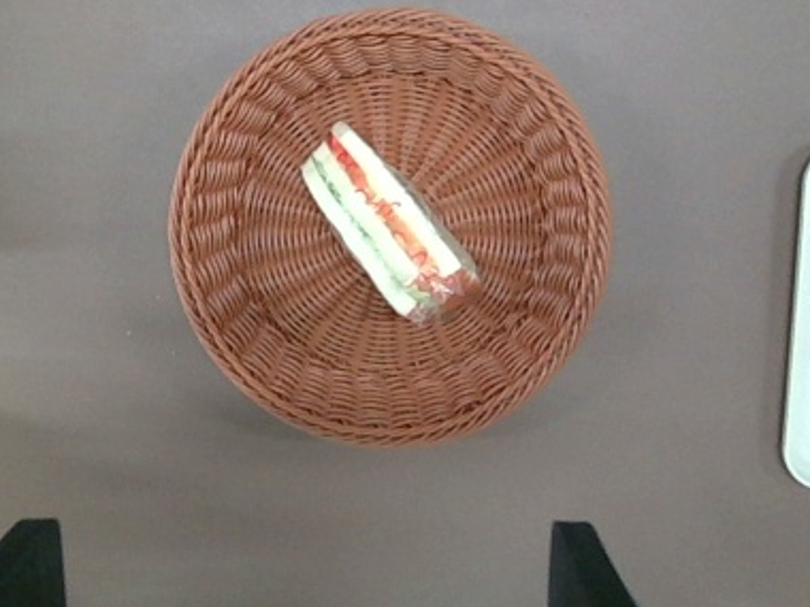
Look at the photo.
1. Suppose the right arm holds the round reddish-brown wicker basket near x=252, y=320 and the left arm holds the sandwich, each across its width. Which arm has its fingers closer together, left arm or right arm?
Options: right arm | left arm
left arm
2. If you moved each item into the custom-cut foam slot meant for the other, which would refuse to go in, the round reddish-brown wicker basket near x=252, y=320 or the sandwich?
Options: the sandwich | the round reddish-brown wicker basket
the round reddish-brown wicker basket
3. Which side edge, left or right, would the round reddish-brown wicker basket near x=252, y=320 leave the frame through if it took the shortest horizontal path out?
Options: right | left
left
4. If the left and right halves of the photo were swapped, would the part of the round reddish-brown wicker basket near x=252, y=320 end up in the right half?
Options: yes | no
yes
